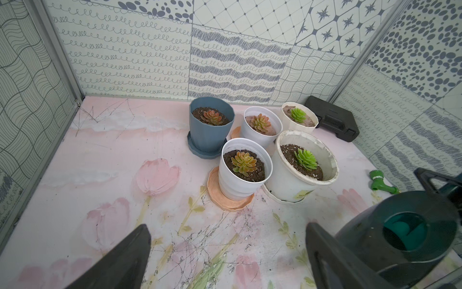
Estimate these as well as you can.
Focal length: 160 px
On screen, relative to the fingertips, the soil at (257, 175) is higher.
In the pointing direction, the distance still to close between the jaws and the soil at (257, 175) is 26 cm.
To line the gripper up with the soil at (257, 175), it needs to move 7 cm to the right.
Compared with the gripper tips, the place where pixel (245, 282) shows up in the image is lower.
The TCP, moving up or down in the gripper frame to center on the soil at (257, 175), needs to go 16 cm down.
